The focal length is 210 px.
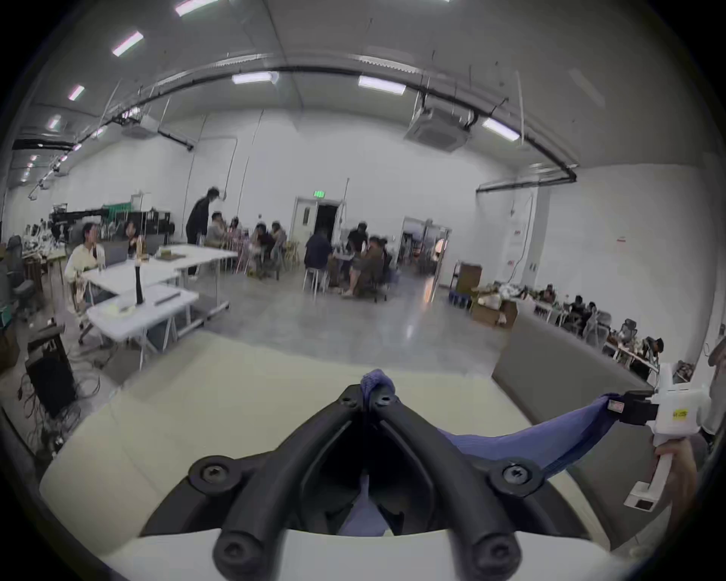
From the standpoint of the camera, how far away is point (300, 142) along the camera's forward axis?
5652mm

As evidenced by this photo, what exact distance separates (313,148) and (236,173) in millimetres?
2715

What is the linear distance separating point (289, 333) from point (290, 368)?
140.4cm

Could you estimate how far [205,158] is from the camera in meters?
5.343

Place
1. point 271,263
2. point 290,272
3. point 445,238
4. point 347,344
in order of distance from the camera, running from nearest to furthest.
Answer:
point 347,344 < point 271,263 < point 290,272 < point 445,238

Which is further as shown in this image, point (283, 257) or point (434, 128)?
point (283, 257)

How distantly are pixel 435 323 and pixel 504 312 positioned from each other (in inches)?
73.06

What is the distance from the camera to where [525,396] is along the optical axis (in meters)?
0.878

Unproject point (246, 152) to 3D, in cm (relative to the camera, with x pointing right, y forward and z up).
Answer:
(-388.2, 551.7, 462.6)

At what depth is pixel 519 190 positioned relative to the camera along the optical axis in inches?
240.86

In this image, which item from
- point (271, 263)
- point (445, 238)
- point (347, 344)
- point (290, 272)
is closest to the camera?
point (347, 344)

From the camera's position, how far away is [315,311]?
10.360 feet

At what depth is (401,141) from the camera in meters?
5.882

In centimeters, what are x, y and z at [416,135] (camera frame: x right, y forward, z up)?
(96.5, 316.4, 280.4)

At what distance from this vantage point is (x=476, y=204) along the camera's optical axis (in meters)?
6.513

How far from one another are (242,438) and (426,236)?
23.333 feet

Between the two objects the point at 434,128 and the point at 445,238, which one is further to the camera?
the point at 445,238

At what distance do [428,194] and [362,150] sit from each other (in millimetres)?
2591

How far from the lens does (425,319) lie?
3797 millimetres

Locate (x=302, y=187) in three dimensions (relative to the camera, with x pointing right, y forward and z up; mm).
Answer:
(-1894, 6067, 3228)

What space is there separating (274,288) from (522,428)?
392.6cm

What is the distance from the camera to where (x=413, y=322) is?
358.0 centimetres

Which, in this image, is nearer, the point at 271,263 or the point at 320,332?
the point at 320,332
